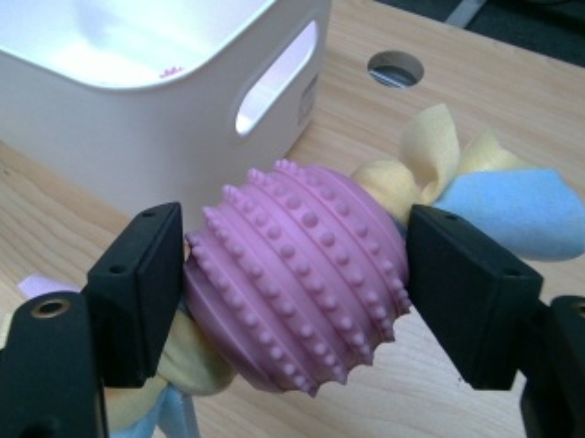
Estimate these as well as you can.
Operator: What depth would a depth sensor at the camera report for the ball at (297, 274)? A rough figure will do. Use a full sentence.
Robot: The distance between the lens and the ball at (297, 274) is 8 centimeters.
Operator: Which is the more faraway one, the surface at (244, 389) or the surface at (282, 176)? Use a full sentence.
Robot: Of the surface at (244, 389) and the surface at (282, 176), the more remote from the camera is the surface at (244, 389).
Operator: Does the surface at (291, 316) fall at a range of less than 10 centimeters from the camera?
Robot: yes
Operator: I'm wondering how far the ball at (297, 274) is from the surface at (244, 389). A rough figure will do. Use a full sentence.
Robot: The real-world distance between the surface at (244, 389) and the ball at (297, 274) is approximately 17 centimeters.
